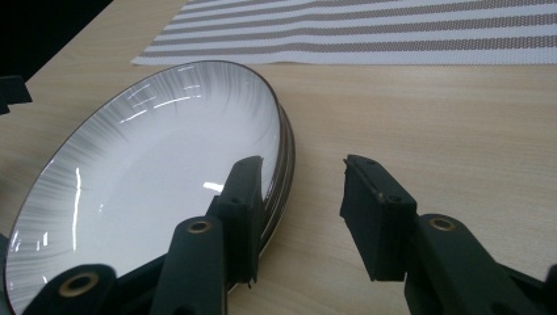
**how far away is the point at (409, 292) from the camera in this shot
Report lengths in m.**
About 0.070m

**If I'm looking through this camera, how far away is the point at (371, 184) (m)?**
About 0.080m

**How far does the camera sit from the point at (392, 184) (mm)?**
About 79mm

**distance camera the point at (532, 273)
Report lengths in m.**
About 0.121m

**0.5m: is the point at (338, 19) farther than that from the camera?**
No

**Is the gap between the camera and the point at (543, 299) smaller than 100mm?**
Yes

